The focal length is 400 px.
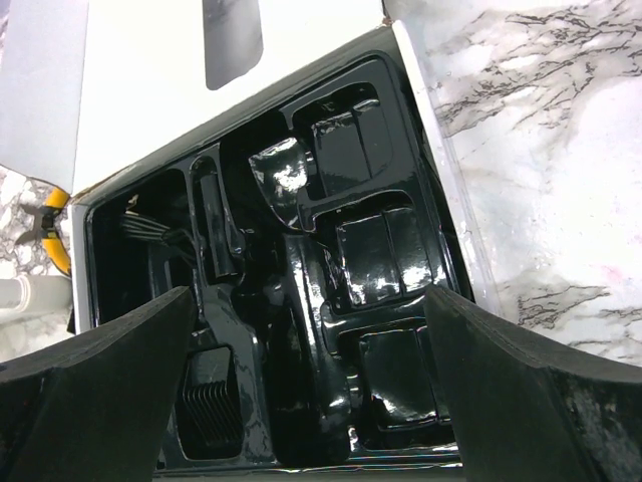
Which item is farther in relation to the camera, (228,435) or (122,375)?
(228,435)

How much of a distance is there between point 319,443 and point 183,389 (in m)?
0.095

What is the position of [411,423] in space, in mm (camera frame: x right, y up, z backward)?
(39, -79, -173)

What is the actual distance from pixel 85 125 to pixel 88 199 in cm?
6.2

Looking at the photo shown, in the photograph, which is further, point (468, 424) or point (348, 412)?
point (348, 412)

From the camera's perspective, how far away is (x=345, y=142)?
0.669ft

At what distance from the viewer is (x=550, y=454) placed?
0.222 ft

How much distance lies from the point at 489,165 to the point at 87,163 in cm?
27.9

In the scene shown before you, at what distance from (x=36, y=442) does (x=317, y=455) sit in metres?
0.149

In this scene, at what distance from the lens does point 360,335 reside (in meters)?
0.190

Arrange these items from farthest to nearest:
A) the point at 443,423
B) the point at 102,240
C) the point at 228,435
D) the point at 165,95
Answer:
1. the point at 102,240
2. the point at 165,95
3. the point at 228,435
4. the point at 443,423

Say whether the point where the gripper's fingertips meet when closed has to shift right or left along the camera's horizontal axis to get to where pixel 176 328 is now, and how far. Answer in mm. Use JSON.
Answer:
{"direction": "left", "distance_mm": 42}

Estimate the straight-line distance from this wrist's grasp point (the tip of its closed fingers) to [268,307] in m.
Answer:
0.079

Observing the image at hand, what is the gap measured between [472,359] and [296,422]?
0.127 meters

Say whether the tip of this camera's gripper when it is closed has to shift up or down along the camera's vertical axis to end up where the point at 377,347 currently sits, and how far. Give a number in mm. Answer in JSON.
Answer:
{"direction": "down", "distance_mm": 30}

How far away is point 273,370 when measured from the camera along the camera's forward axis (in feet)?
0.694

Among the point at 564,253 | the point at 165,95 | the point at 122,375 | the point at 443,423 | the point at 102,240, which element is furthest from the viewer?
the point at 102,240

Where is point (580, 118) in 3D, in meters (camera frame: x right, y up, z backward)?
(0.129, 0.062, -0.196)

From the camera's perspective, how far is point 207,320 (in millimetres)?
232

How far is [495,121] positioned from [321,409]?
17.8cm

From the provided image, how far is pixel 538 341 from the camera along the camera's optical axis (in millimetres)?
88

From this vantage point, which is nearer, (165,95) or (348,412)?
(348,412)

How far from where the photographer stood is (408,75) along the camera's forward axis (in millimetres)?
177

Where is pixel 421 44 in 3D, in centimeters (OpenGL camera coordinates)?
(6.0, 12.2, -24.0)

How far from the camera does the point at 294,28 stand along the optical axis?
214 mm

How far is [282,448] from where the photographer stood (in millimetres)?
200

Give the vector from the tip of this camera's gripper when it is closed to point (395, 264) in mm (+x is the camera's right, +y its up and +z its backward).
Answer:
(40, 10, -35)
